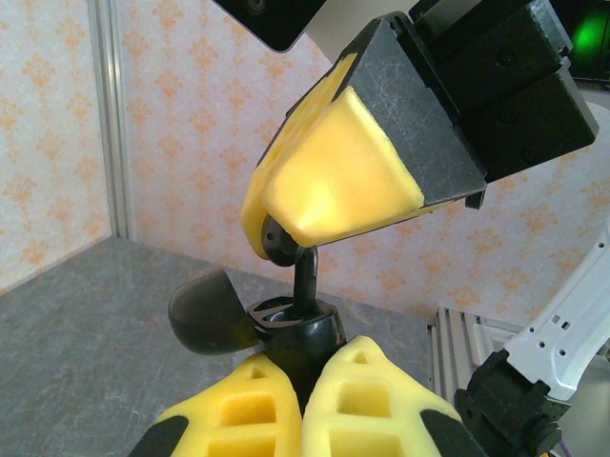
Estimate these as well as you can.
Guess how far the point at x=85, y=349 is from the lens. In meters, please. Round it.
0.54 meters
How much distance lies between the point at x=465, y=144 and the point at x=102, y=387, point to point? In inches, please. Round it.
21 inches
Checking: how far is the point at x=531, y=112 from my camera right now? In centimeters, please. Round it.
11 centimeters
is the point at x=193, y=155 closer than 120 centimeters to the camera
yes
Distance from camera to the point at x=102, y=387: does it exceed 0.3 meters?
yes
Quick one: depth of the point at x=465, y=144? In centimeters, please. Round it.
11 centimeters
